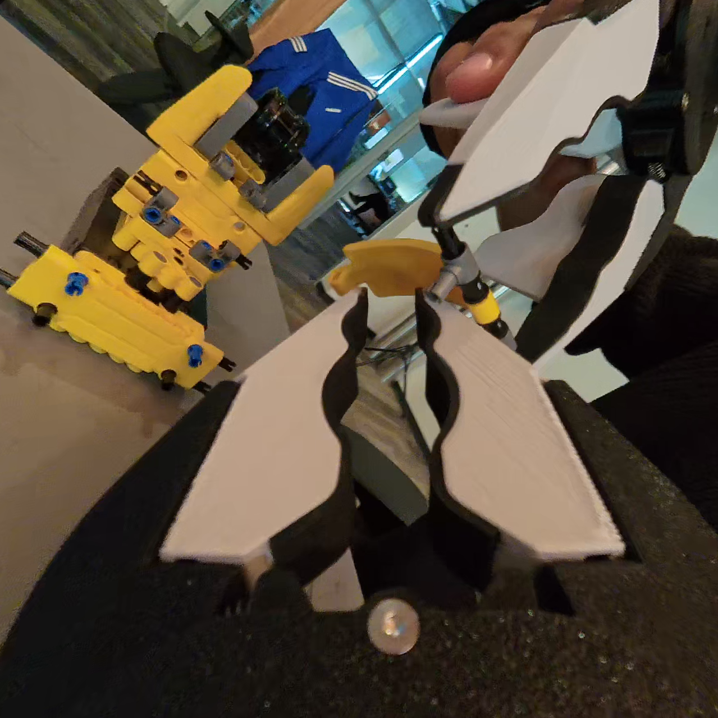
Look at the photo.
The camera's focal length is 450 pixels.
Please determine whether pixel (120, 41) is closer to the camera than pixel (12, 156). (Y/N)
N

camera to pixel (168, 512) distance pls
Tell me briefly.
0.073 m from the camera.

In terms of depth, which comes first from the camera: pixel (471, 457) or pixel (690, 150)? Tell me briefly.
Pixel (471, 457).

Please report the distance between the lens and pixel (545, 38). Answer in a sentence.
The camera is 0.105 m from pixel (545, 38).

Please give distance of pixel (168, 512) from pixel (460, 295). Answer in a sentence.
The distance is about 0.084 m.

How much distance separates the camera from pixel (460, 295)? Tell me briefly.
Roughly 0.120 m from the viewpoint.

Any idea how far pixel (12, 156) is from pixel (471, 457)? Answer in a sentence.
My estimate is 0.262 m.

